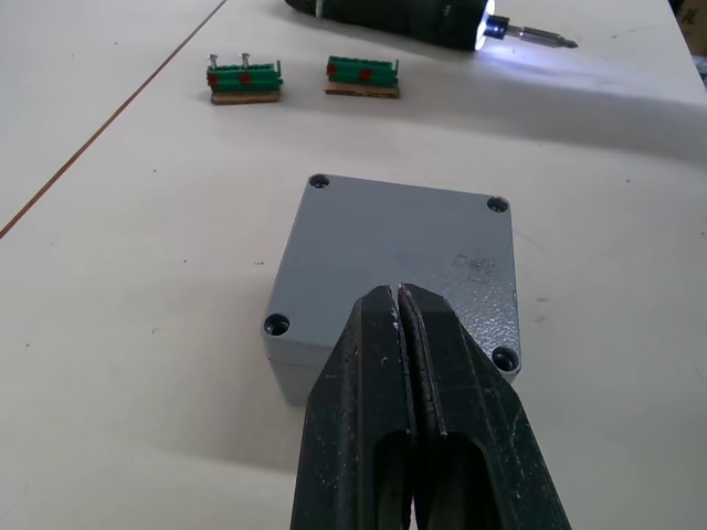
How far off is the electric screwdriver at <399, 17> from whoever took this picture?
[a] 46.0 cm
[b] 21.9 cm
[c] 31.8 cm
[d] 66.6 cm
[c]
How far off is the lid at <403, 251> from whoever took this picture?
[a] 8.0 cm
[b] 14.2 cm
[b]
How far off is the point at <187, 94> from whoever took this picture?
[a] 18.3 cm
[b] 28.6 cm
[b]
How far off is the point at <329, 207> from whoever took this picture?
[a] 7.2 cm
[b] 15.4 cm
[b]
How far off is the point at <618, 38> from whoever took this picture?
[a] 66.7 cm
[b] 19.2 cm
[c] 124.2 cm
[d] 35.8 cm
[d]
